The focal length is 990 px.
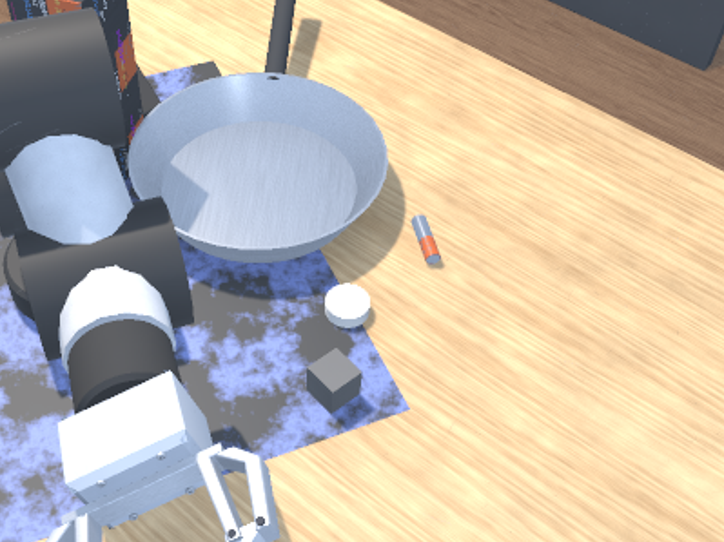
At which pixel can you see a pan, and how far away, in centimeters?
[260, 154], 97.0 centimeters

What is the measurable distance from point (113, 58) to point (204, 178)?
150 mm

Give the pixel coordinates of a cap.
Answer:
[347,305]

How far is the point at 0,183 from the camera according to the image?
708mm

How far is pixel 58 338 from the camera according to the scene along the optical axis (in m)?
0.593

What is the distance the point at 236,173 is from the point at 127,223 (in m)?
0.352

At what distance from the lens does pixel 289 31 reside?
1.026 meters

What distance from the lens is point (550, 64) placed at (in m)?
2.491

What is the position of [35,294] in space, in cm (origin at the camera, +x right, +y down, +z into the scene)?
(-19.4, 1.4, 57.9)

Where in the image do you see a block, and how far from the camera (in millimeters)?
[332,381], 768 millimeters

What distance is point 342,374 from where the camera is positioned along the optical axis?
773mm

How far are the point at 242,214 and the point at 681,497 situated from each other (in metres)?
0.447

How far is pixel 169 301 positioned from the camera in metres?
0.609

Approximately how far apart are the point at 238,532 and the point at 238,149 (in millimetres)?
563

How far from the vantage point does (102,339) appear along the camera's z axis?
551 millimetres

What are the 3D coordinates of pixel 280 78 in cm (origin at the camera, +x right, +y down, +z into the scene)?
(-8.3, -19.3, 98.9)

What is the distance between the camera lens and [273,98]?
0.996m
